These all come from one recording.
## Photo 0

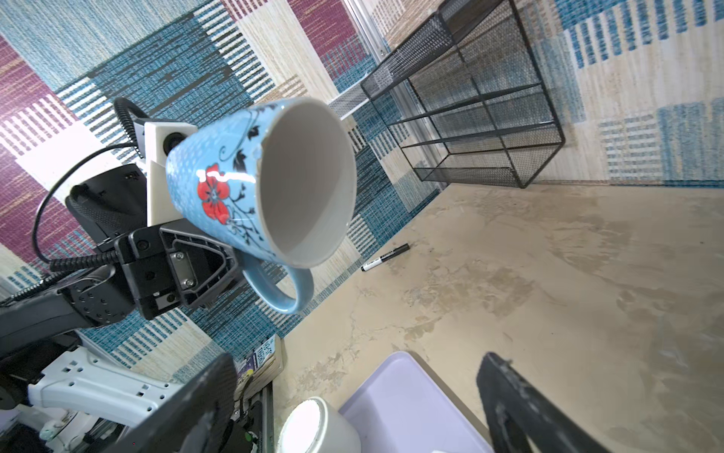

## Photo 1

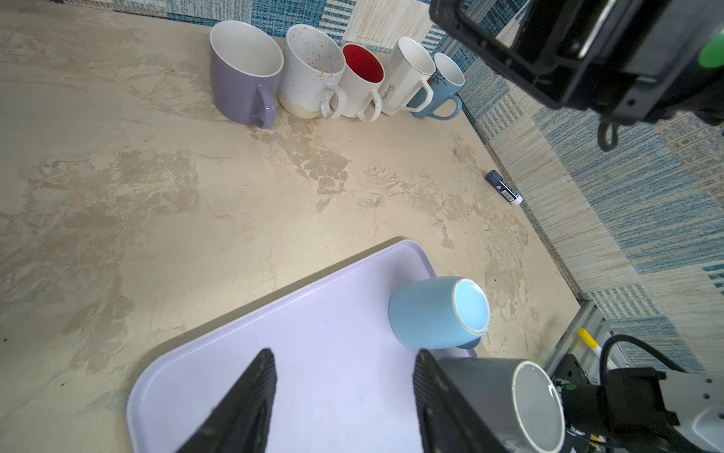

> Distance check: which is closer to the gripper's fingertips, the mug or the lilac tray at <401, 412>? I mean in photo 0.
the mug
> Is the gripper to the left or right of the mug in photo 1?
right
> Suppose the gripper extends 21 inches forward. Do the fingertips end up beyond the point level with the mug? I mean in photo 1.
yes
